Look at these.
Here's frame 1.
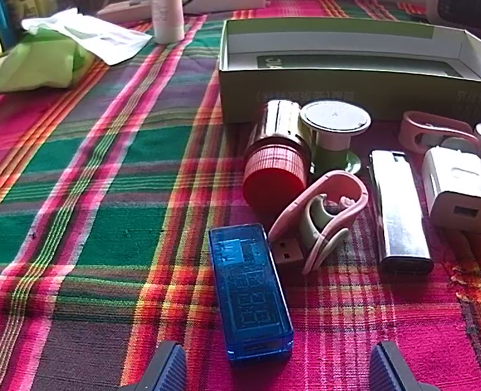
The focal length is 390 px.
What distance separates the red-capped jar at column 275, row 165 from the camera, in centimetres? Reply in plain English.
Looking through the camera, the red-capped jar at column 275, row 165 is about 15.9 centimeters away.

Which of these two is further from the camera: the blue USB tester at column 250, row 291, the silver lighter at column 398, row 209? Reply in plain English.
Comparing the blue USB tester at column 250, row 291 with the silver lighter at column 398, row 209, the object at greater depth is the silver lighter.

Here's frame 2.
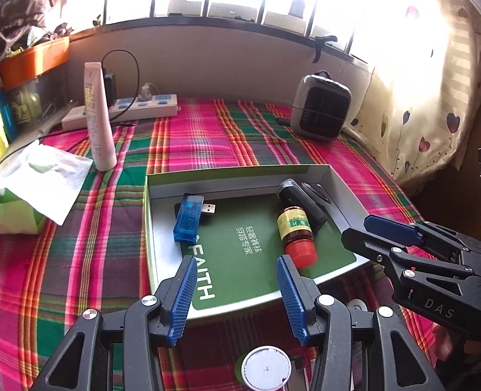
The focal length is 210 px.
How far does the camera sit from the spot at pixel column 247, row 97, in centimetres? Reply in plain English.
The spot at pixel column 247, row 97 lies at roughly 53.4 centimeters from the camera.

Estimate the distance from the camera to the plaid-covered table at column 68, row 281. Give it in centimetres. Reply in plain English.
Judging by eye, the plaid-covered table at column 68, row 281 is 13.1 centimeters from the camera.

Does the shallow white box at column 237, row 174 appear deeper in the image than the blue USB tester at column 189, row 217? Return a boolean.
true

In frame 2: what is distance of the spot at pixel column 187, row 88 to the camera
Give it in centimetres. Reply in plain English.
The spot at pixel column 187, row 88 sits 49.4 centimeters from the camera.

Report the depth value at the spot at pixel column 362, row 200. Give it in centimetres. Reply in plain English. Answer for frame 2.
The spot at pixel column 362, row 200 appears at a camera distance of 29.9 centimeters.

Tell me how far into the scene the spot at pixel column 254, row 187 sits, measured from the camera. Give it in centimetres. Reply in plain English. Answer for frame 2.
The camera's distance to the spot at pixel column 254, row 187 comes out to 25.7 centimeters.

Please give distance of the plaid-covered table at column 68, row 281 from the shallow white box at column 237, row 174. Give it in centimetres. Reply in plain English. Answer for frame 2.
The real-world distance between the plaid-covered table at column 68, row 281 and the shallow white box at column 237, row 174 is approximately 21.4 centimeters.

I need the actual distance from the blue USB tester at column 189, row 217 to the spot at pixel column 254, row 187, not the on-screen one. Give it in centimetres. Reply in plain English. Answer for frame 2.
The distance from the blue USB tester at column 189, row 217 to the spot at pixel column 254, row 187 is 9.5 centimeters.

